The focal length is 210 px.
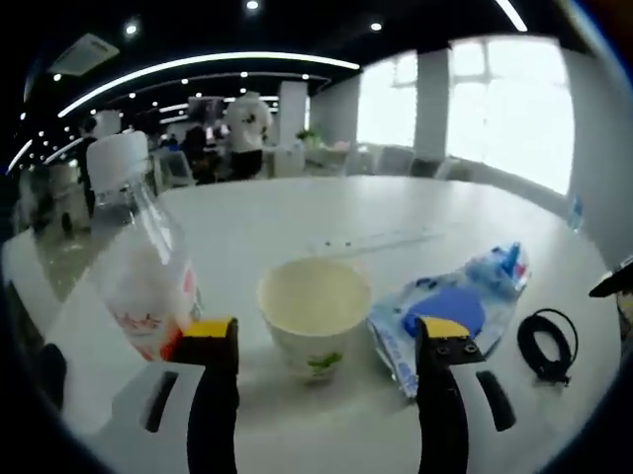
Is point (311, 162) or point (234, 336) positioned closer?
point (234, 336)

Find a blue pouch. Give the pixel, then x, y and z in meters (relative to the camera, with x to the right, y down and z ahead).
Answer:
(450, 313), at (0.133, 0.087, 0.183)

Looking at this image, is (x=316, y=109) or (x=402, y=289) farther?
(x=316, y=109)

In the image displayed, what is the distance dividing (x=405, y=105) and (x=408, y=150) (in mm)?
1291

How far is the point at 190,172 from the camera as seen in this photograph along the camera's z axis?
5.577 ft

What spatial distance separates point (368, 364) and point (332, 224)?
0.293 meters

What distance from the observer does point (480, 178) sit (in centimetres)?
192.2

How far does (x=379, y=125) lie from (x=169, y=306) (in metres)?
4.081

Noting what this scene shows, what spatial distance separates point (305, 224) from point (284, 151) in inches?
102.99

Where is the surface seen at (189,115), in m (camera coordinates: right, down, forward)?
(-1.868, -1.598, 2.105)

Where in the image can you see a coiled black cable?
(550,342)

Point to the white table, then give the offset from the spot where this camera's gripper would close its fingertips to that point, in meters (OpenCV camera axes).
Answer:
[298,222], offset (-0.051, -0.068, 0.288)

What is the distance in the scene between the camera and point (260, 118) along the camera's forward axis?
2035 millimetres

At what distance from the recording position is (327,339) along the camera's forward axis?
0.099m

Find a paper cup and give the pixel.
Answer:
(316, 316)

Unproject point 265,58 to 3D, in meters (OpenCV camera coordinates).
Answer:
(-1.288, -3.709, 3.236)

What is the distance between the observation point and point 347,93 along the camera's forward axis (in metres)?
4.109

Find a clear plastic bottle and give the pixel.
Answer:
(139, 268)

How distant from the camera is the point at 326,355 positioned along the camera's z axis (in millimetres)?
108

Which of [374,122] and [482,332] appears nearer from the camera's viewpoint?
[482,332]

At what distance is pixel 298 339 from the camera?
0.097 meters

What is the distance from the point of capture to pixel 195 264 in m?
0.260
